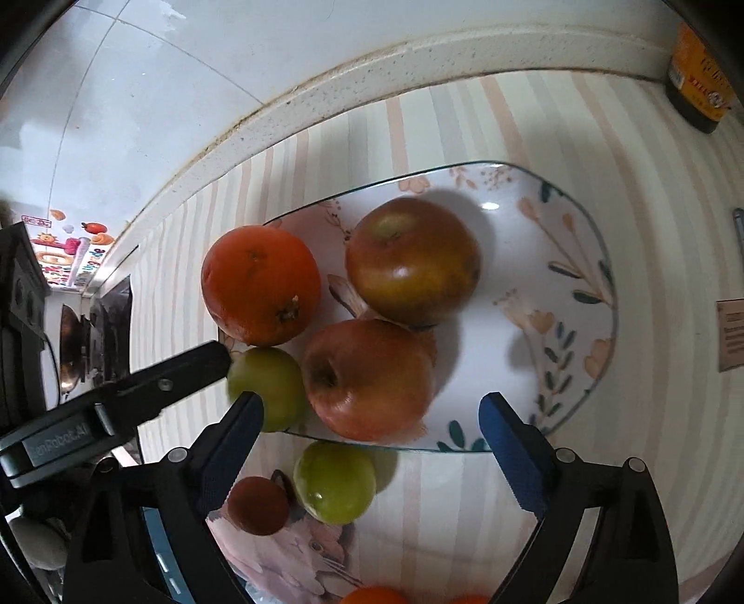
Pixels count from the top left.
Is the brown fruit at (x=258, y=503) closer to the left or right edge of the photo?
Left.
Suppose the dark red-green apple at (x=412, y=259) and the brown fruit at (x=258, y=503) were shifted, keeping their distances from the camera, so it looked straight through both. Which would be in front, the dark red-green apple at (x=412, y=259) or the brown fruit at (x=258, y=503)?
The dark red-green apple.
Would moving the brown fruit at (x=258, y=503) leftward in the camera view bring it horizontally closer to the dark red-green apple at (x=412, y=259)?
No.
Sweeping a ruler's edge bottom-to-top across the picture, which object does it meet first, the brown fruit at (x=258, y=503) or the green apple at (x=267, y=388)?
The brown fruit.
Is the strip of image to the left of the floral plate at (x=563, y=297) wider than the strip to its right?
Yes.
